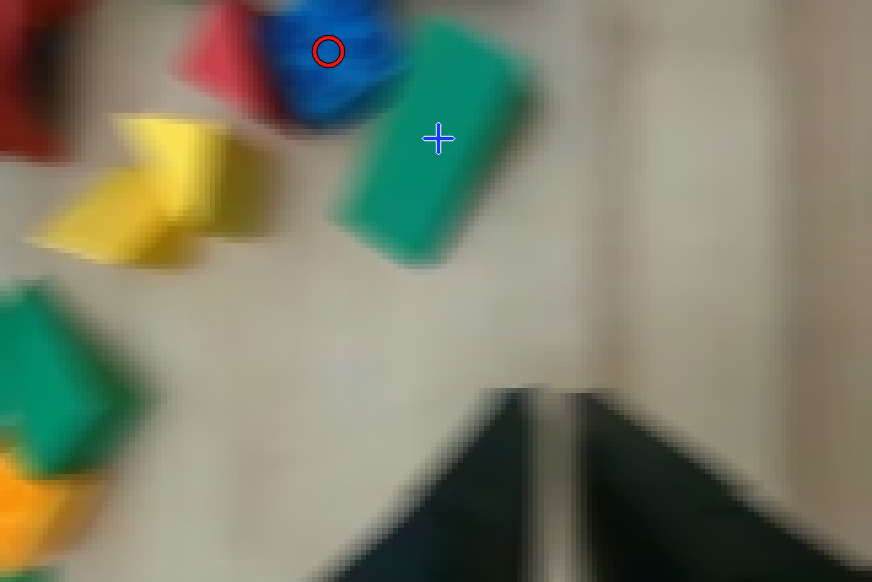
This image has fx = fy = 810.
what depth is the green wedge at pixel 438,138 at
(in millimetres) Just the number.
218

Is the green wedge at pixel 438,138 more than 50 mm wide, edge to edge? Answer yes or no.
No

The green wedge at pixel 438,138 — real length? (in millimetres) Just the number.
63

